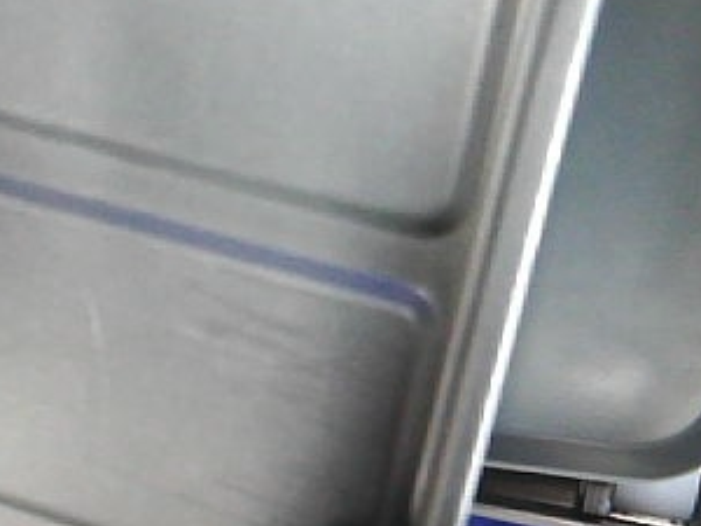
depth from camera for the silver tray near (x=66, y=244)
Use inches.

5.5 inches

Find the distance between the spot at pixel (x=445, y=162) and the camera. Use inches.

4.9 inches

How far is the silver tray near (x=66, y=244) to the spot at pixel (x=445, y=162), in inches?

1.9 inches

